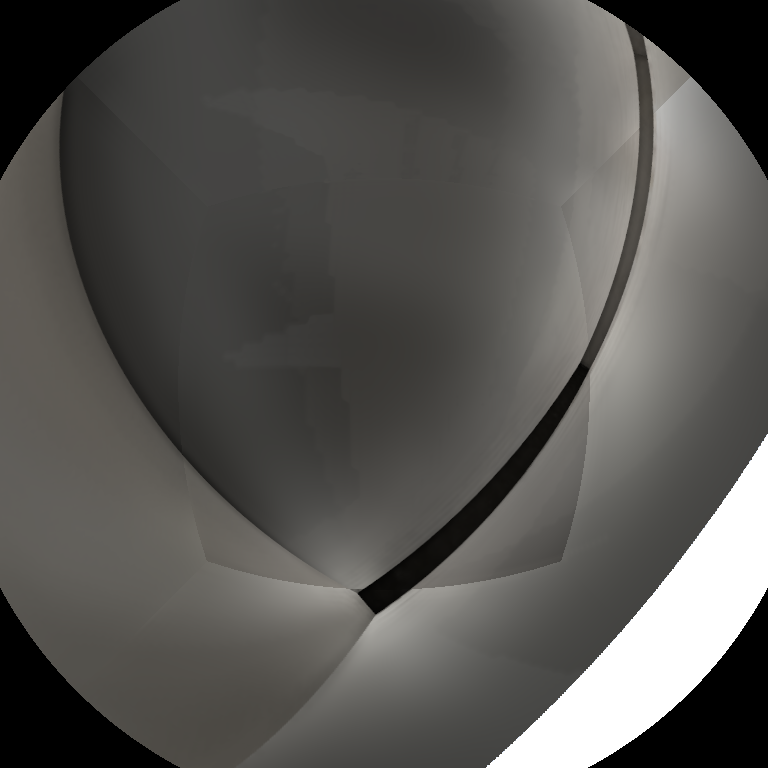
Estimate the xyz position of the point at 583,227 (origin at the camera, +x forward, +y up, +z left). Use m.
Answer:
(0.221, 0.198, -0.252)

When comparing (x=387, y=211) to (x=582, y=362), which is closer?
(x=387, y=211)

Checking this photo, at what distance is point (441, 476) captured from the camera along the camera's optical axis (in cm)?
30.6

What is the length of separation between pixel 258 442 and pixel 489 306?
152 millimetres

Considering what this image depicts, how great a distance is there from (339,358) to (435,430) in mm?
129

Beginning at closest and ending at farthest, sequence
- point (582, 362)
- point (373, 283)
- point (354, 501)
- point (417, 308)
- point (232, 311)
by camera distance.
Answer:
point (232, 311) < point (373, 283) < point (417, 308) < point (354, 501) < point (582, 362)

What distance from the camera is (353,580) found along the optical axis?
1.312 feet

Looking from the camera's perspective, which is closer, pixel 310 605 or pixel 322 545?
pixel 310 605

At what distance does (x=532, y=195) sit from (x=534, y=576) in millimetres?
193

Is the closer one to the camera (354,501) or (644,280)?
(644,280)

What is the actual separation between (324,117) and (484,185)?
0.084 meters

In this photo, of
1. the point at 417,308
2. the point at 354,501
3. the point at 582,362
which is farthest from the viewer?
the point at 582,362

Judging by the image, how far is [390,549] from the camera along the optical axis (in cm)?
40.5

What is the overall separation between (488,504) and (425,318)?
2.859 feet

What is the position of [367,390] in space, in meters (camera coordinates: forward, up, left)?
(0.121, -0.003, 0.008)

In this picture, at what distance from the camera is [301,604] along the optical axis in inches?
3.61

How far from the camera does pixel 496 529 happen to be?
5.43 inches

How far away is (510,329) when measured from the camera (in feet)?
0.657

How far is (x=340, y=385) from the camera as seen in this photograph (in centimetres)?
10.8

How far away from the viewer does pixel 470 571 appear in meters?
0.080

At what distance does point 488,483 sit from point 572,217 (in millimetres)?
873

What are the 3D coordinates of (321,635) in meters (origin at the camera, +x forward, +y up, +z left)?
(0.077, -0.114, 0.028)

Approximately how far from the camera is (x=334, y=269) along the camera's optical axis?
7.7cm
